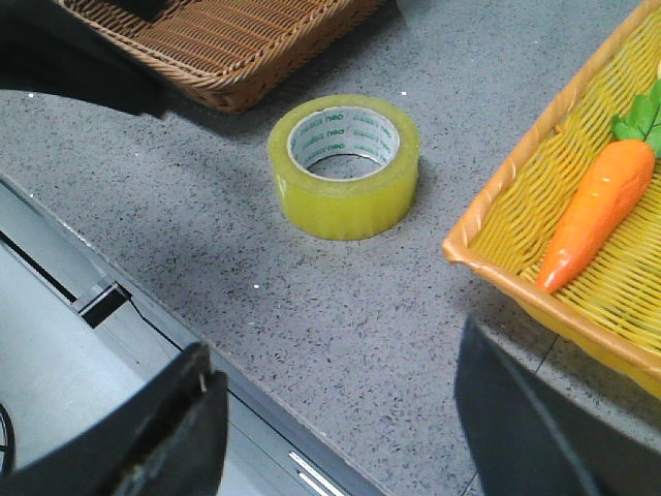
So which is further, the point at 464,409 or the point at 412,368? the point at 412,368
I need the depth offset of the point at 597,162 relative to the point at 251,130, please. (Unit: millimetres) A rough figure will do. about -102 millimeters
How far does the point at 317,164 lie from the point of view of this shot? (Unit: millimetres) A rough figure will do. about 428 millimeters
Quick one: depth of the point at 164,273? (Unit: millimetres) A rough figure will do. about 366 millimeters
